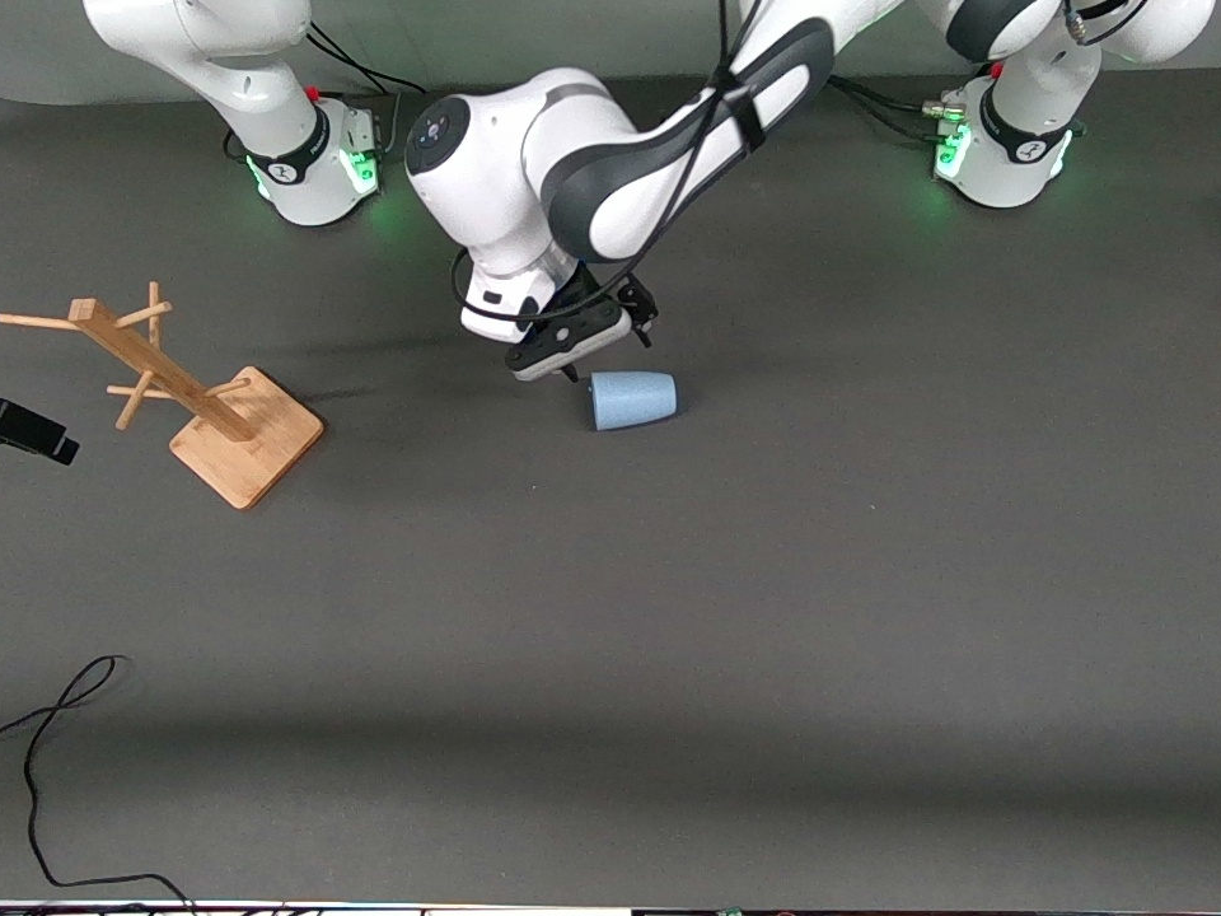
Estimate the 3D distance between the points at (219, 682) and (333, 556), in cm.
20.0
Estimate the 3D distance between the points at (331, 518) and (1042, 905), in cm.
96.2
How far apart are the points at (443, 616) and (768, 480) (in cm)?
45.5
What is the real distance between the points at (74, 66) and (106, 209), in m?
0.252
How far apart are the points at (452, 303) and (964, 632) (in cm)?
82.4
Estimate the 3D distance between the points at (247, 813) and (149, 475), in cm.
47.4
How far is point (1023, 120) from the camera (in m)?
1.091
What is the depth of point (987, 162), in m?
1.175
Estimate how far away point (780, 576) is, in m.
1.049
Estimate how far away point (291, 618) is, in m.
1.048
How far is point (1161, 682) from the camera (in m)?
0.981
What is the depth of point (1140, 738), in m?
0.961
